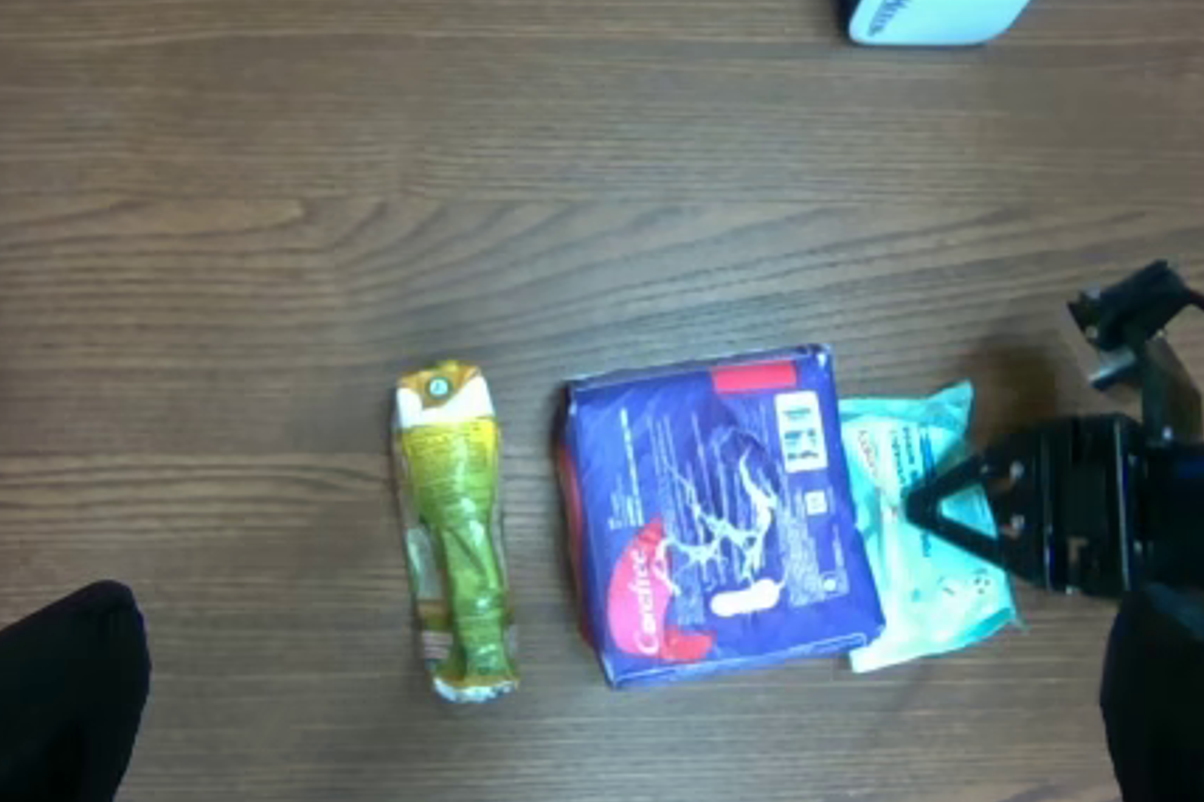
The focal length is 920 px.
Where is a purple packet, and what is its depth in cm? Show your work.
Position in the image: (713, 538)
Edge pixels: (692, 365), (739, 668)
Size in pixels = √((739 − 692)² + (668 − 365)²) = 307 px
Real size ≈ 12.6 cm
Depth = focal length × real size / size in pixels = 920 × 12.6 / 307 = 37.8 cm
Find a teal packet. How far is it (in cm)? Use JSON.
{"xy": [946, 592], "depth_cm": 41.4}
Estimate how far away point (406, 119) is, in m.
0.46
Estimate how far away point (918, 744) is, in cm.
42.6
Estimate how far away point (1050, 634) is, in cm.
44.2
